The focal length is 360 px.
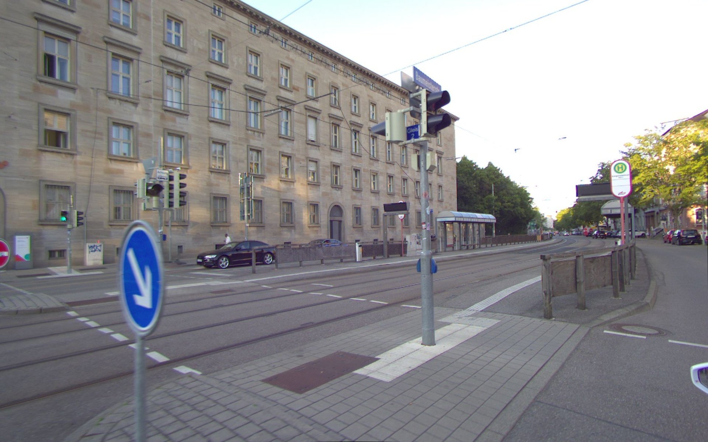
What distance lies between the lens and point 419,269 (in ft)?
15.9

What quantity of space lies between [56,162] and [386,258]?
19.8 meters

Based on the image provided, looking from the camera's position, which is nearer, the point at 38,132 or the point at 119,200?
the point at 38,132

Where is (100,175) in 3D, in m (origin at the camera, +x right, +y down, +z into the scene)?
(-16.08, -2.93, 22.75)

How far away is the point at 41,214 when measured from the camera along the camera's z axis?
20.5m

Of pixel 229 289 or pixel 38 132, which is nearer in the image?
pixel 229 289

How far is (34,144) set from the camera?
66.9 feet

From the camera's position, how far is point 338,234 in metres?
40.4

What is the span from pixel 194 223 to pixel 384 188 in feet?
80.7

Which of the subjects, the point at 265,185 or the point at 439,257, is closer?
the point at 439,257

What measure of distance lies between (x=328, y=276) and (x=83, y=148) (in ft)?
62.5

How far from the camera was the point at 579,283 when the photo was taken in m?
6.86

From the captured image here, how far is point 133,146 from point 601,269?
26.7 meters

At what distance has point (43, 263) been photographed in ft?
67.5

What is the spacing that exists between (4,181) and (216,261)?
39.5 feet

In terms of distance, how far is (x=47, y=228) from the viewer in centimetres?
2074

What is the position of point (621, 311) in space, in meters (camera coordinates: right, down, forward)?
(4.81, 1.53, 6.61)

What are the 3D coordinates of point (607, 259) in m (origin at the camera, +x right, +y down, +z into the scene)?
(5.30, 0.73, 7.67)

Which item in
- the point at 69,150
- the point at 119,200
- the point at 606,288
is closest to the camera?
the point at 606,288

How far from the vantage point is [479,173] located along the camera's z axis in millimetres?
72152

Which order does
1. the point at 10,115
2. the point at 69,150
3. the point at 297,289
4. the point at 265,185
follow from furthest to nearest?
the point at 265,185
the point at 69,150
the point at 10,115
the point at 297,289

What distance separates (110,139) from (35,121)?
12.0 feet

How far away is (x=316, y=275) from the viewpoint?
44.4ft
